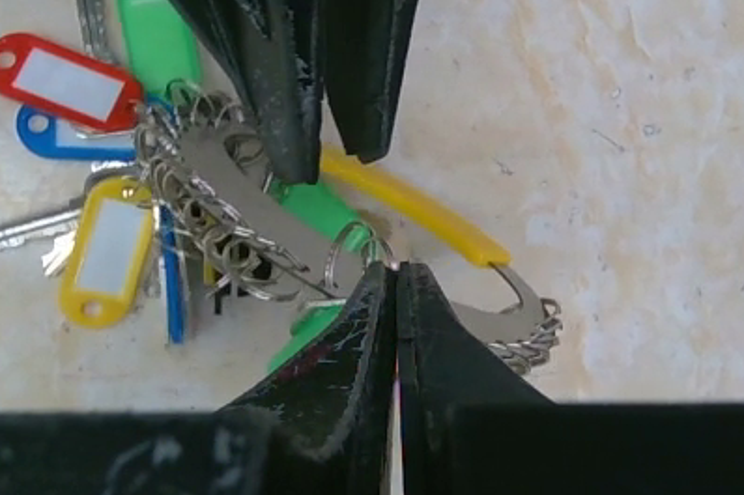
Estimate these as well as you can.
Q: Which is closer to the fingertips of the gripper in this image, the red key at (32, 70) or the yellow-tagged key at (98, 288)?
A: yellow-tagged key
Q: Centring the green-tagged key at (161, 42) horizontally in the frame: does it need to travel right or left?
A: right
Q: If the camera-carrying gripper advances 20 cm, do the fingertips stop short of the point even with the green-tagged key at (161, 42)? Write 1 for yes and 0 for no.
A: 0
